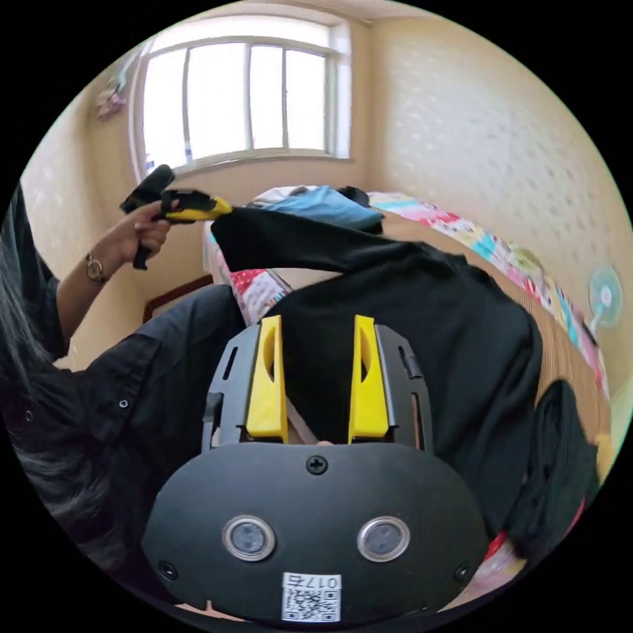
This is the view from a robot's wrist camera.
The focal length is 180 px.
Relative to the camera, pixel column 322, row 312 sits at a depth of three hundred twenty-three millimetres.
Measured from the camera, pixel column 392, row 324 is three hundred thirty millimetres away.
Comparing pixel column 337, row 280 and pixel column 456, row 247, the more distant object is pixel column 456, row 247.
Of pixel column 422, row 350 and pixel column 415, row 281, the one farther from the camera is pixel column 415, row 281.
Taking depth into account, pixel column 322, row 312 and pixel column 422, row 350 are one hundred ninety-one millimetres apart.
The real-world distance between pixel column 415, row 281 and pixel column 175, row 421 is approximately five hundred ninety millimetres.
